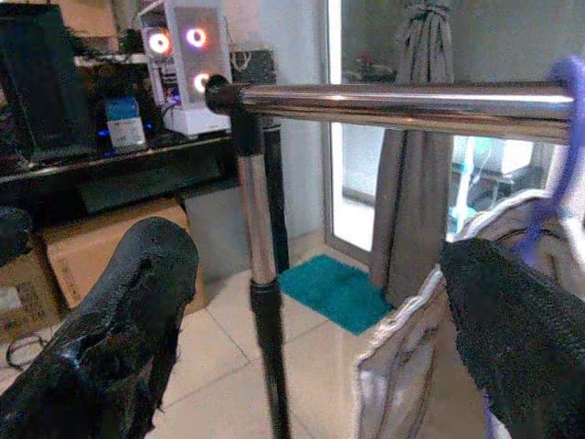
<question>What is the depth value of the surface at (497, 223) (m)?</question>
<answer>0.196 meters.</answer>
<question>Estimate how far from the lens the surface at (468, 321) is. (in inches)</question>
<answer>3.4 inches.</answer>
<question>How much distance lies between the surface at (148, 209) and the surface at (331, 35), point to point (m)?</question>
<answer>0.961 meters.</answer>
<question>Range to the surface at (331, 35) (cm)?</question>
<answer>144.1 centimeters.</answer>
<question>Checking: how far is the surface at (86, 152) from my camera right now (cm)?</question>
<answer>108.7 centimeters.</answer>
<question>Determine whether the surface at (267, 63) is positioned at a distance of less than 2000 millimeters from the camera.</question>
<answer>Yes.</answer>
